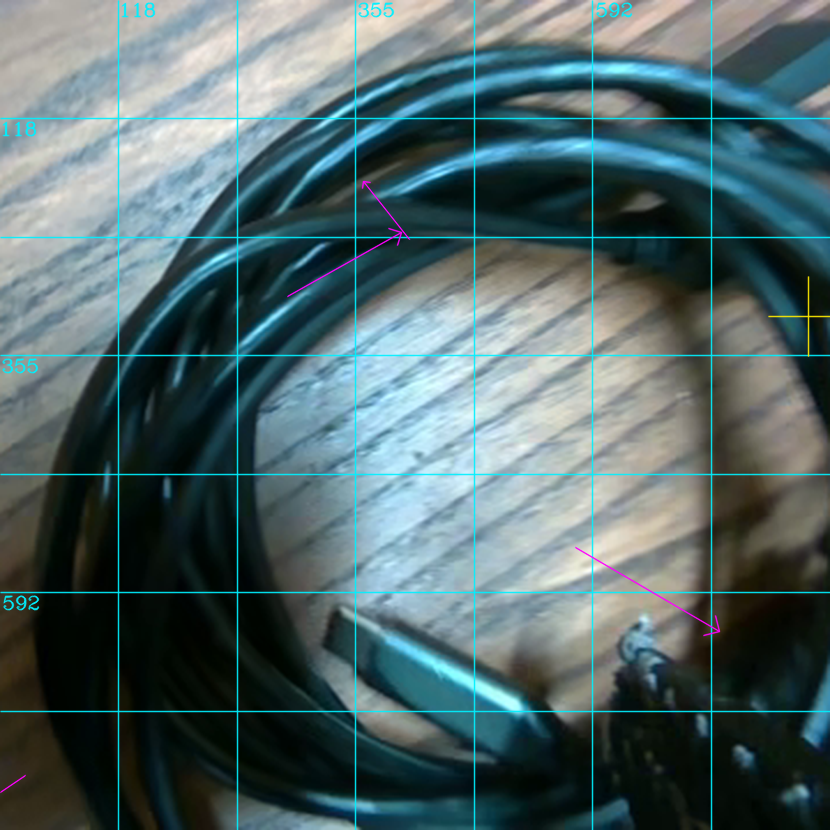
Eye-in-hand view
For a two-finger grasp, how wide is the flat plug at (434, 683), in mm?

~11 millimeters

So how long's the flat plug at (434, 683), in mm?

~39 millimeters

